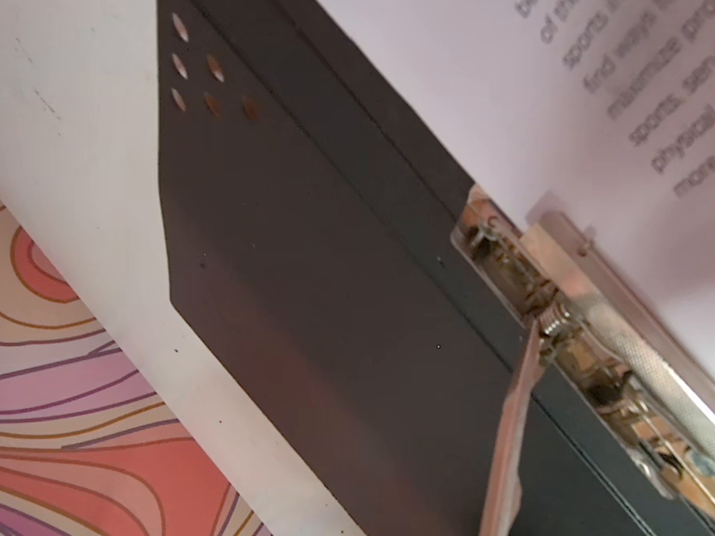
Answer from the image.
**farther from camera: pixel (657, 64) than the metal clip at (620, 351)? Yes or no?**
No.

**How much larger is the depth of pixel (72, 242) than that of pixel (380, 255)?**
32.2 cm.

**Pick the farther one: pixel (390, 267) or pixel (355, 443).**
Pixel (355, 443).

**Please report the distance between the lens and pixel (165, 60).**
20.5 cm.

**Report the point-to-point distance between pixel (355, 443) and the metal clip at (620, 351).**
18.1 cm.

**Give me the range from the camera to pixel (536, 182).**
10.9 cm.

